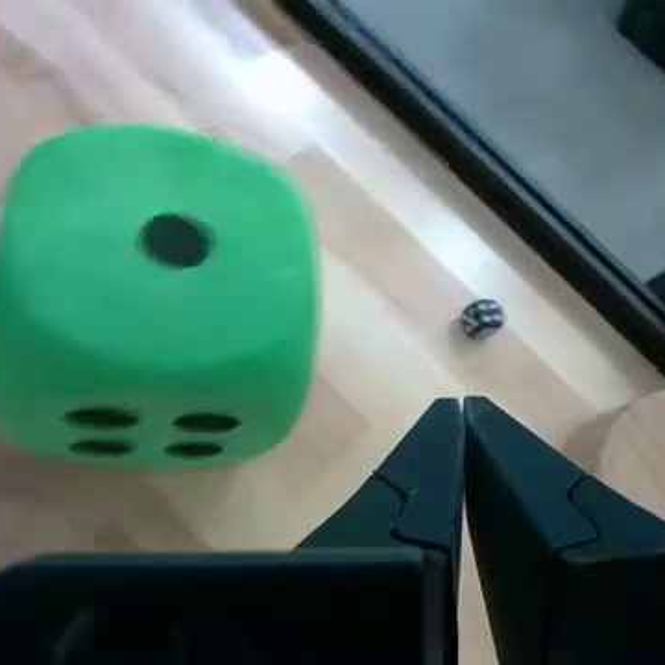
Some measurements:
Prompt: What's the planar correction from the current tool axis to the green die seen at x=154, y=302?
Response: 7.3cm to the left, 1.2cm up

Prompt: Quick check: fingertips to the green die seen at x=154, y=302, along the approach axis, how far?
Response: 3.9cm

